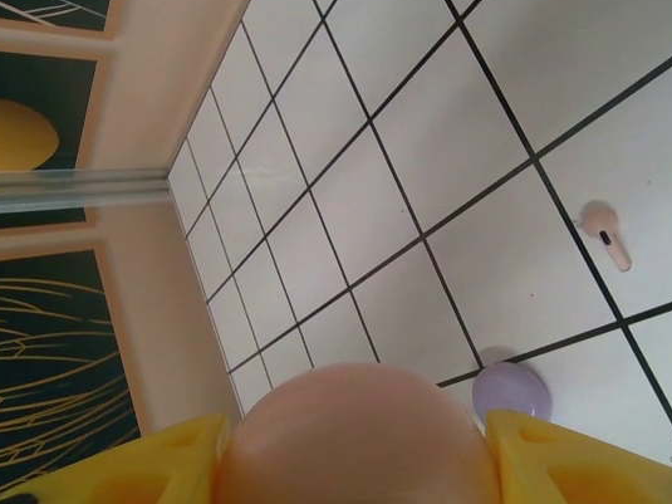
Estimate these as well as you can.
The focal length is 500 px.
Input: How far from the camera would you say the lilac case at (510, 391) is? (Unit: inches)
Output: 11.5 inches
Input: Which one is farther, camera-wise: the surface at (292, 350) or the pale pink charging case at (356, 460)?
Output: the surface at (292, 350)
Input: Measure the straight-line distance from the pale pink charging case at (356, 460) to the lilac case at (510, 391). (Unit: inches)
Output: 9.7 inches
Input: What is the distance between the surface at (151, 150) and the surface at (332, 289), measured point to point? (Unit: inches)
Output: 16.8 inches
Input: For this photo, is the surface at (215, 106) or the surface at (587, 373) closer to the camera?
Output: the surface at (587, 373)
